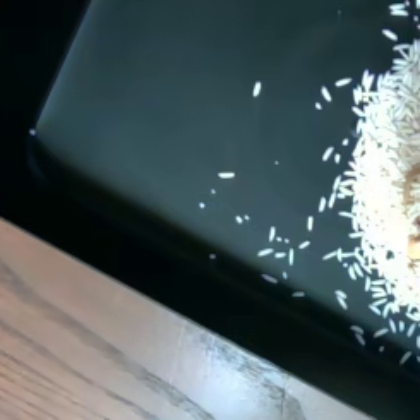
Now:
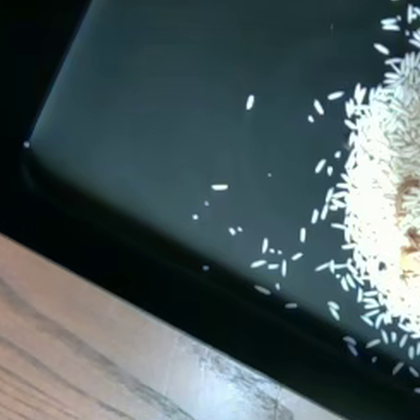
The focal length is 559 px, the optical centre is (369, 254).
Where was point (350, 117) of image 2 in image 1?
[358, 104]
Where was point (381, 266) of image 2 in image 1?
[389, 255]
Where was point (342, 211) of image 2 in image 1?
[349, 199]
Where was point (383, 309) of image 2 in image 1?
[390, 298]
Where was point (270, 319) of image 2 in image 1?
[276, 308]
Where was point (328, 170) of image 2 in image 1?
[335, 158]
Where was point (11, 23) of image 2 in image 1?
[16, 8]
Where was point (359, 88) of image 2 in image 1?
[367, 74]
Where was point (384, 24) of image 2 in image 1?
[393, 10]
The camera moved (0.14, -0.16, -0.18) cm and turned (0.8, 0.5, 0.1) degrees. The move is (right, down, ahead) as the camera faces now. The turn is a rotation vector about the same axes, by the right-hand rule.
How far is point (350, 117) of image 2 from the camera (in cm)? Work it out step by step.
Match in image 1: (358, 104)
Lens distortion: small
With the camera's turn undone = (358, 104) rotated by (-0.8, -0.5, -0.1) degrees = (353, 112)
Disparity in y = 112 − 117 = -5 px, too small to triangulate
Depth ≈ 23.4 cm
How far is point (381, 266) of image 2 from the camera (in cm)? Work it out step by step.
Match in image 1: (389, 255)
Lens distortion: small
With the camera's turn undone = (389, 255) rotated by (-0.8, -0.5, -0.1) degrees = (384, 263)
Disparity in x = 384 − 381 = 3 px, too small to triangulate
Depth ≈ 24.0 cm
